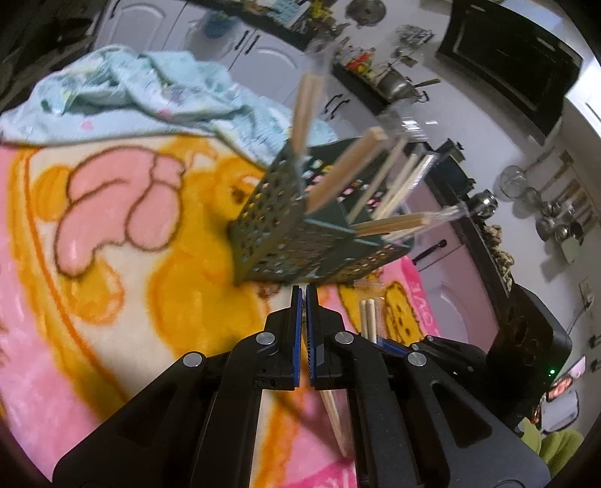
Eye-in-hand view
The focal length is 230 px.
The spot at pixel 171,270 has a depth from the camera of 18.0 centimetres.
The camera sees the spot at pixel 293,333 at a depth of 8.5 centimetres.
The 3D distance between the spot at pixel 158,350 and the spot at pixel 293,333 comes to 12.7 centimetres.
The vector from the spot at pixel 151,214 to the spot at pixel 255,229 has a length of 10.7 centimetres.
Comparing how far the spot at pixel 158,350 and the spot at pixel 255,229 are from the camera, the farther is the spot at pixel 255,229.
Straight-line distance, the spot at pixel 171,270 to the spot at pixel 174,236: 3.6 centimetres.
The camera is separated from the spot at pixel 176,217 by 21.0 centimetres.
